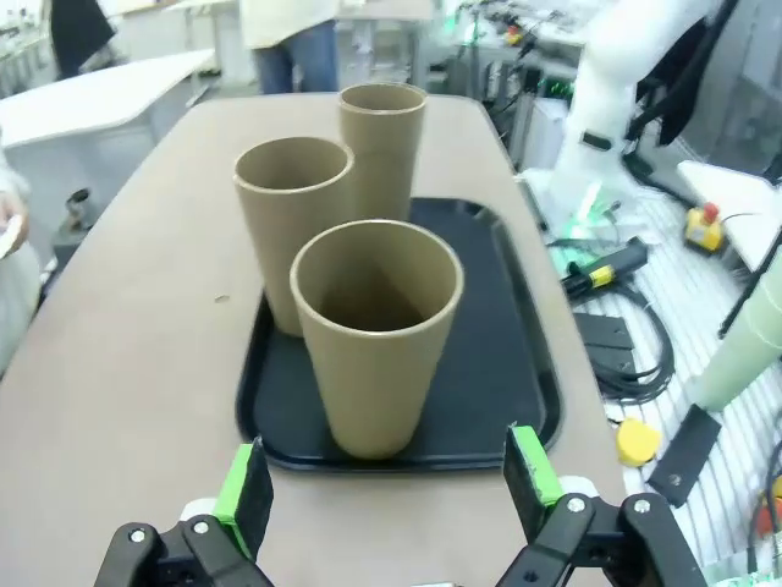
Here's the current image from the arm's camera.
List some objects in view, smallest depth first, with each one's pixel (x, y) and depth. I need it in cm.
1. brown cup: [291, 191], 27.2 cm
2. brown cup: [376, 301], 29.2 cm
3. white table: [116, 401], 33.1 cm
4. black tray: [493, 373], 37.3 cm
5. brown cup: [381, 122], 37.4 cm
6. yellow round object: [637, 442], 45.7 cm
7. white table: [692, 292], 67.1 cm
8. white table: [752, 234], 70.7 cm
9. black chair: [80, 29], 248.2 cm

